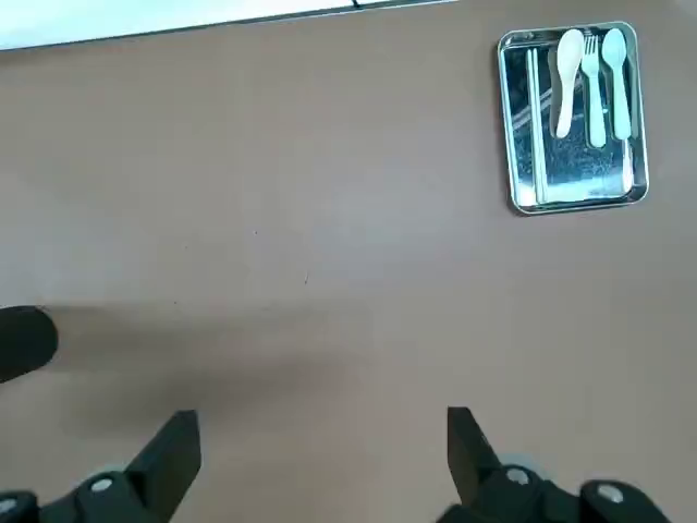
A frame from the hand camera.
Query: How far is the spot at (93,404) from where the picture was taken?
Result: About 0.61 m.
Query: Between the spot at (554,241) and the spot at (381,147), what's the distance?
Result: About 0.29 m.
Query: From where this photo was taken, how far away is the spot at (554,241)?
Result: About 0.63 m.
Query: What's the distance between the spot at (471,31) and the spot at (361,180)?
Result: About 0.27 m.
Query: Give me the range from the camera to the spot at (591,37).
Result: About 0.62 m.
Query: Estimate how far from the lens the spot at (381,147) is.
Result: About 0.61 m.
